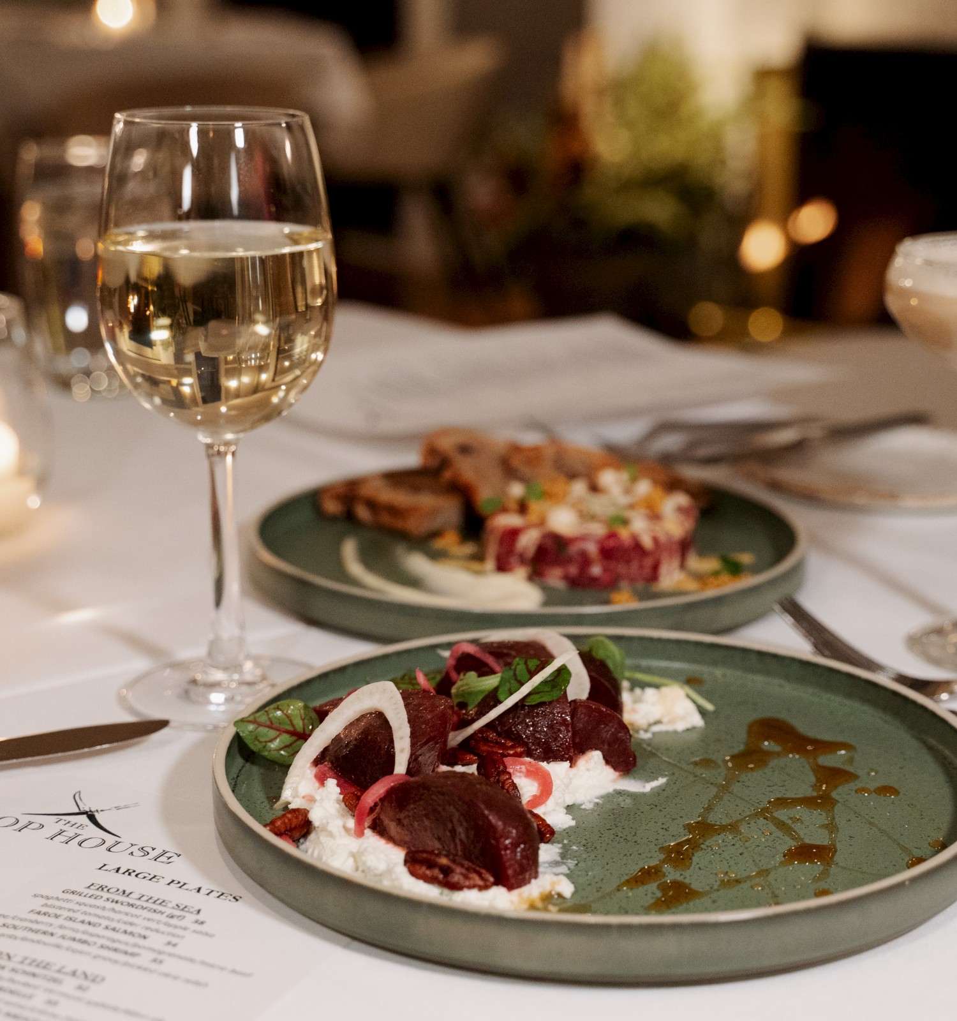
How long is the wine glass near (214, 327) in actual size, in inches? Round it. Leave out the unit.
8
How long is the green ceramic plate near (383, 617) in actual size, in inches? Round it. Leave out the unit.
8
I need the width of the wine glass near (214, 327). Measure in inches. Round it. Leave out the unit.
3
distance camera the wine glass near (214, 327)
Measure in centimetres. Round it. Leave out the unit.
68
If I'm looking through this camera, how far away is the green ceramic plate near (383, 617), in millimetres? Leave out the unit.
742
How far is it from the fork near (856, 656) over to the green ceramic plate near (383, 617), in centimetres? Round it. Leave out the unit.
17
